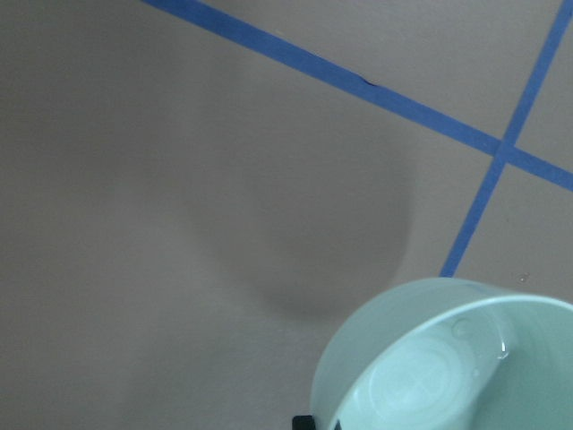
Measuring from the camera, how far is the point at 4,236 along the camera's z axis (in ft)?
0.626

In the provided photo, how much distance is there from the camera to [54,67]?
0.179m

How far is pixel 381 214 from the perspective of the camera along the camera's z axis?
23.2 cm

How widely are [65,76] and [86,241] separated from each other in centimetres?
7.5

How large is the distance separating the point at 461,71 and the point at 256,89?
0.365 ft

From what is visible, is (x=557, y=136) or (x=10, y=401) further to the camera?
(x=557, y=136)

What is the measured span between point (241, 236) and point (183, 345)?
0.224 ft

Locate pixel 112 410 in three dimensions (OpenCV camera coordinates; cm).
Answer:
(-9.5, 10.5, 22.5)

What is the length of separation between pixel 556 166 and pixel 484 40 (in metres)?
0.091

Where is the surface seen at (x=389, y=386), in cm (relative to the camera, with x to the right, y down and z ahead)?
(4.9, 8.1, 19.9)

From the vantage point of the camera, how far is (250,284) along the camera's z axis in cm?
22.5

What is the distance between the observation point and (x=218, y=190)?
20.8cm

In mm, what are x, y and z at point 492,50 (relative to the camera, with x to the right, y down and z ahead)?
(111, -89, 223)

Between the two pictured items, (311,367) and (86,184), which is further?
(311,367)

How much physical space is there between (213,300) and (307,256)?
56 mm

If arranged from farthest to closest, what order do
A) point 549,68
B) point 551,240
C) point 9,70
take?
point 551,240
point 549,68
point 9,70

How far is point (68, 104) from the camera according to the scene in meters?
0.184

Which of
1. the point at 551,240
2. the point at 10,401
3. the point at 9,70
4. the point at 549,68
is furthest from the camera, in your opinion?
the point at 551,240

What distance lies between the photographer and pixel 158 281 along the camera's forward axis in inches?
8.39

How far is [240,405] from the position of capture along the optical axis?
0.243 metres

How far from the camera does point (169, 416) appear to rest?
23.4 centimetres

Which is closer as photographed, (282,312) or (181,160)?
(181,160)

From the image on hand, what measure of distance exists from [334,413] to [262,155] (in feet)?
0.397
